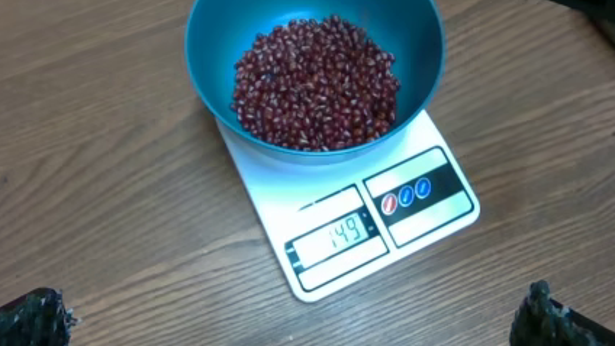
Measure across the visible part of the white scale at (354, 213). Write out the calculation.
Actual span: about 15.1 cm
Edge pixels: (260, 216), (438, 132)
Apparent span = sqrt((438 - 260)^2 + (216 - 132)^2) = 197 px
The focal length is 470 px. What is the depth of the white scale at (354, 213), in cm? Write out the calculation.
Distance from the camera = focal length * actual span / apparent span = 470 * 15.1 / 197 = 36.0 cm
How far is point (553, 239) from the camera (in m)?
0.356
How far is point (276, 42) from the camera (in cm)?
36.8
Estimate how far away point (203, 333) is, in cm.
33.1
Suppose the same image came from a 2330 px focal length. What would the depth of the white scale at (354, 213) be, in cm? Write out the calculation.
Distance from the camera = focal length * actual span / apparent span = 2330 * 15.1 / 197 = 178.6 cm
